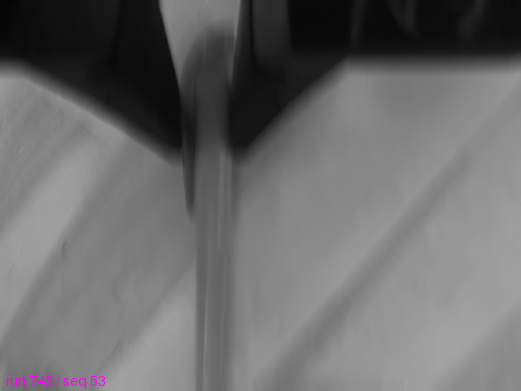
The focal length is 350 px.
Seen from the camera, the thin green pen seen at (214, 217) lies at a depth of 108 mm.
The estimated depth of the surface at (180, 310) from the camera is 116 mm.
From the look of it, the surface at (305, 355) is 116 mm from the camera.
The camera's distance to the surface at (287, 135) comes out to 105 mm.
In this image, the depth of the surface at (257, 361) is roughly 117 mm.
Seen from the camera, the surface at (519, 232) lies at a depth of 106 mm.
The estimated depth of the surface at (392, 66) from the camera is 101 mm.
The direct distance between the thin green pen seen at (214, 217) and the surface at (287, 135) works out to 33 mm.
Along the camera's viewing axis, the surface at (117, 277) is 115 mm out.
